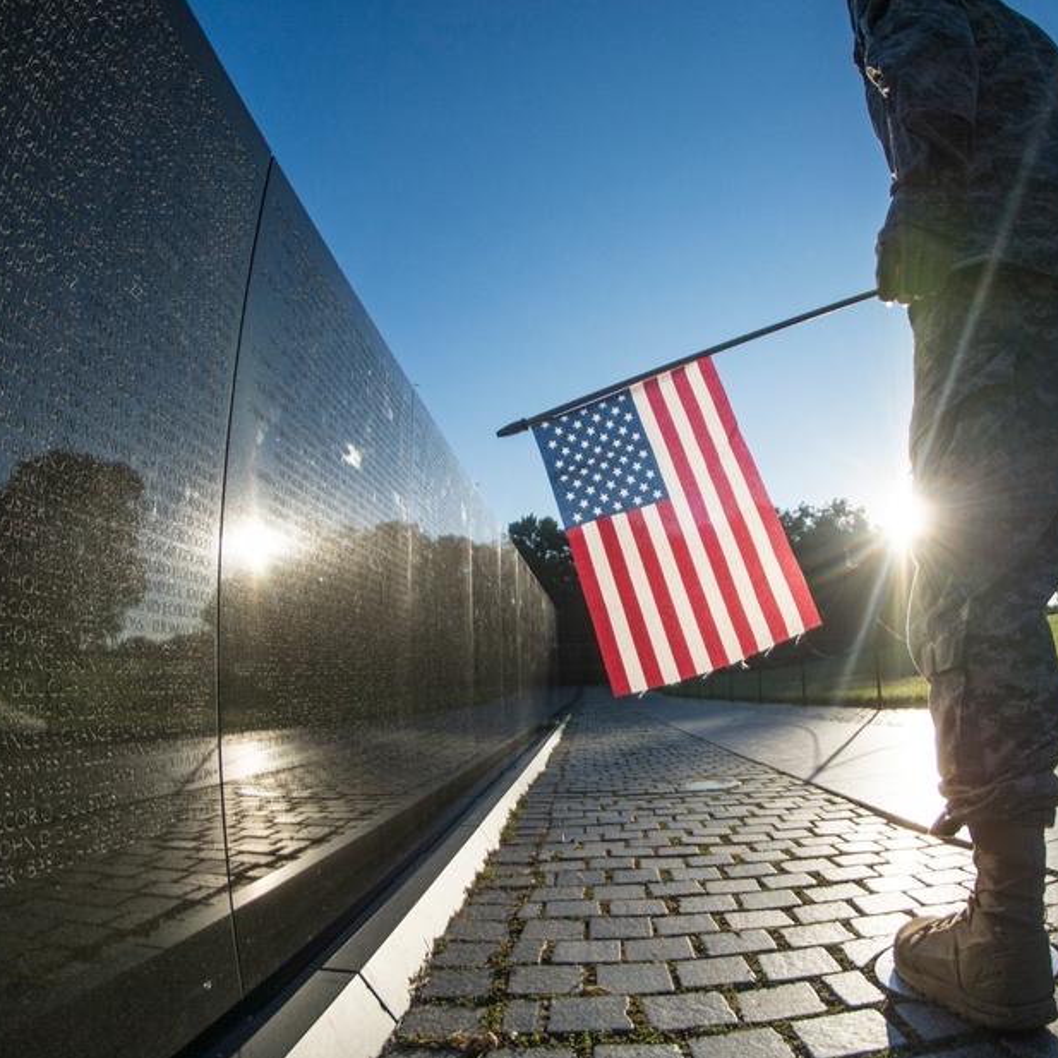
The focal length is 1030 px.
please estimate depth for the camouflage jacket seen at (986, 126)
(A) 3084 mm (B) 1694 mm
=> B
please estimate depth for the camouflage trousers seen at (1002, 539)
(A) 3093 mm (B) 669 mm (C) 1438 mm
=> C
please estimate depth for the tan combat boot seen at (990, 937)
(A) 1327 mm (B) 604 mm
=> A
